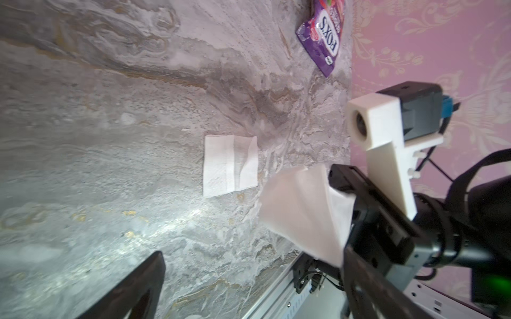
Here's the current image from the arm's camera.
Question: quick one: wrist camera frame, up or down for the fingers to point at the purple candy bag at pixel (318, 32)
(A) down
(B) up
Answer: B

Question: teleop check: sideways distance from claw to the white wipe at pixel (231, 161)?
(A) left by 2.9 cm
(B) right by 2.9 cm
Answer: A

Question: How far must I push the gripper forward so the fingertips line up with the purple candy bag?
(A) 32.4 cm
(B) 63.4 cm
(C) 8.5 cm
(D) 16.6 cm
Answer: A

Question: remaining fingertip advance to the white wipe at pixel (231, 161)?
(A) 15.2 cm
(B) 22.5 cm
(C) 33.3 cm
Answer: A

